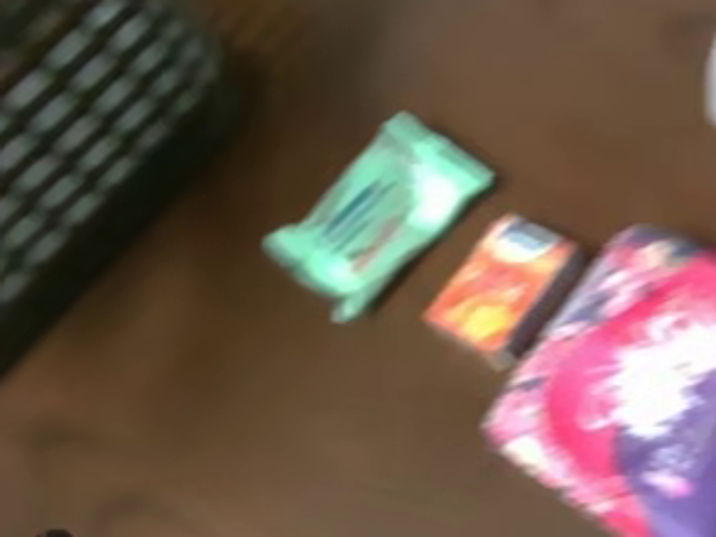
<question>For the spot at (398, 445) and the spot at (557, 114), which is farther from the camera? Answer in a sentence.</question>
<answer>In terms of distance to the camera, between the spot at (398, 445) and the spot at (557, 114) the larger belongs to the spot at (557, 114).</answer>
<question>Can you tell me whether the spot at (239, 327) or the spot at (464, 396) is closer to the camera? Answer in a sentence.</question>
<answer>Comparing the spot at (239, 327) with the spot at (464, 396), the nearer to the camera is the spot at (464, 396).</answer>
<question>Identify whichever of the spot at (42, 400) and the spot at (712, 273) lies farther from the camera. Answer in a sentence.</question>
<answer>For the spot at (42, 400) versus the spot at (712, 273), the deeper object is the spot at (42, 400).</answer>
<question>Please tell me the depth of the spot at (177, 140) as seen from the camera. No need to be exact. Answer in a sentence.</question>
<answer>The camera sees the spot at (177, 140) at a depth of 0.61m.</answer>
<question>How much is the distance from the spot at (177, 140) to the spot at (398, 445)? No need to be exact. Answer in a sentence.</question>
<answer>The spot at (398, 445) lies at a distance from the spot at (177, 140) of about 0.29m.</answer>
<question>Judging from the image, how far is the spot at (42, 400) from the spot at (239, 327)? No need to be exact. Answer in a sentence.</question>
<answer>Taking depth into account, the spot at (42, 400) and the spot at (239, 327) are 0.16m apart.</answer>
